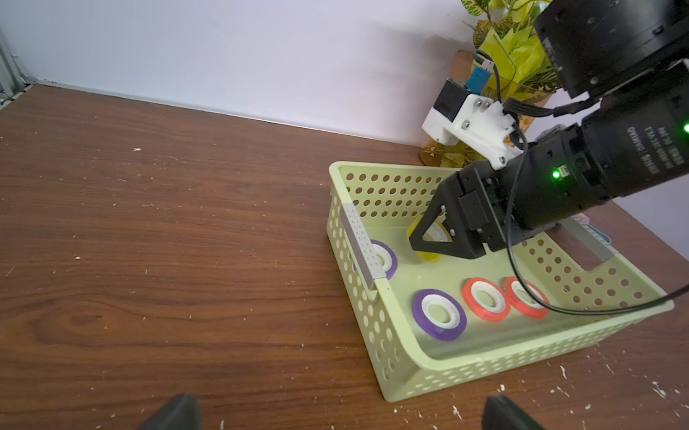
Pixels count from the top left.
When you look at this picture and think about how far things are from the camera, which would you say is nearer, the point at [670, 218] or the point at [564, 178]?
Going with the point at [564, 178].
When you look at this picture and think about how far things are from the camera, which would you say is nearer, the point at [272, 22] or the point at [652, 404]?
Going with the point at [652, 404].
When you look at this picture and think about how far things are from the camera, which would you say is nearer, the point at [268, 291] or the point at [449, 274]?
Going with the point at [268, 291].
